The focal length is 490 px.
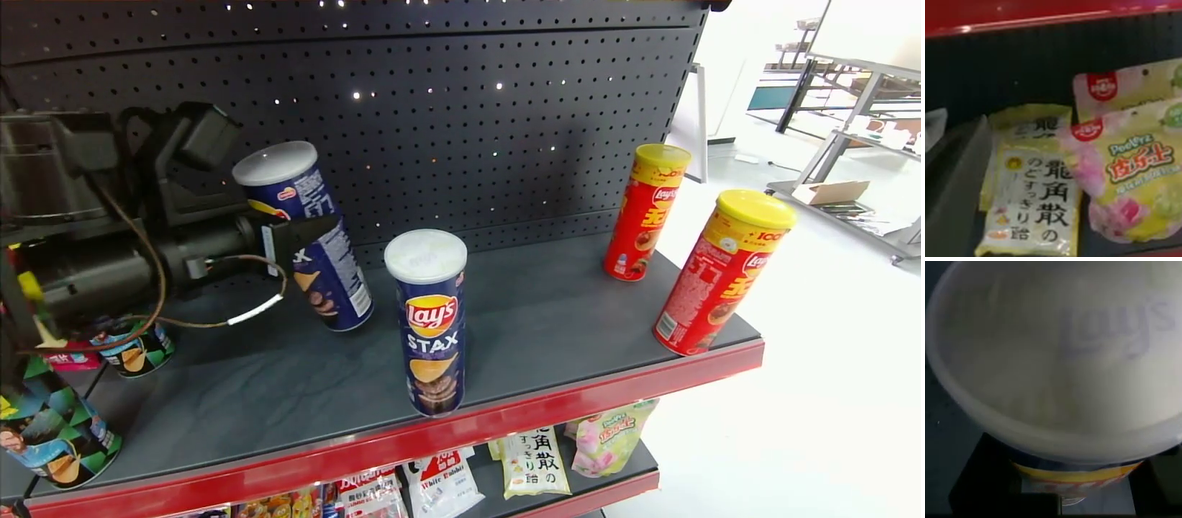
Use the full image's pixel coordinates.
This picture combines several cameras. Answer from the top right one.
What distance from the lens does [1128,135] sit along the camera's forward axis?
1.797ft

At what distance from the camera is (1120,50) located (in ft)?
2.551

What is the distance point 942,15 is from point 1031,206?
39.2 cm

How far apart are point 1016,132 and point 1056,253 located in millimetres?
217

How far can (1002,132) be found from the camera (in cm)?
79.1

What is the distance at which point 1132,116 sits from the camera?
1.739 ft

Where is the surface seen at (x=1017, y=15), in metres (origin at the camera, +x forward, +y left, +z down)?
(0.339, 0.021, -0.073)

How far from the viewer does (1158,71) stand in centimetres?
57.7

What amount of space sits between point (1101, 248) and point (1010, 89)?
0.314 meters

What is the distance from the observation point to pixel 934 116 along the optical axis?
2.691 feet

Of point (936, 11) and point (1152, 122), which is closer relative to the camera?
point (936, 11)

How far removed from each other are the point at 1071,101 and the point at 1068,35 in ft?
0.401

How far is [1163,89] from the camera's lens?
0.571m

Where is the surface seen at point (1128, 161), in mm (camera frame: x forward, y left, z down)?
(567, -89, 39)

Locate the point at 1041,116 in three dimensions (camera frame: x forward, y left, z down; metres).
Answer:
(0.805, 0.014, -0.017)

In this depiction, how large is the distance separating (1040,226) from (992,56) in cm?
27.5

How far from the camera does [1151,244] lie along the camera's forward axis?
639 millimetres

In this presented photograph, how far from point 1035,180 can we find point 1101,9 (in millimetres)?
416

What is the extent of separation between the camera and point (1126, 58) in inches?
30.98
